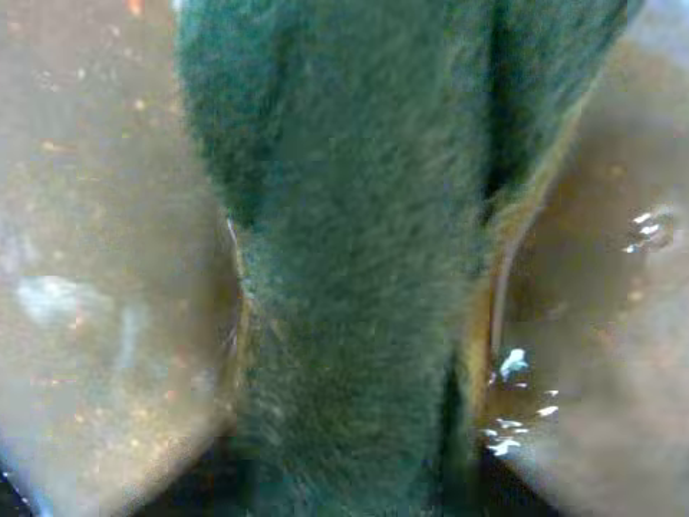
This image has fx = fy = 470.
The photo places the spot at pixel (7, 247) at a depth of 0.091 m.
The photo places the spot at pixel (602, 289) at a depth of 0.084 m.
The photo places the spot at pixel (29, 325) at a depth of 0.097 m.
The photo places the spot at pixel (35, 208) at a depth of 0.088 m.
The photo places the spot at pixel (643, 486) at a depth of 0.100 m.
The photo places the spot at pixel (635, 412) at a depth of 0.093 m.
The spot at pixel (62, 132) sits 0.083 m from the camera.
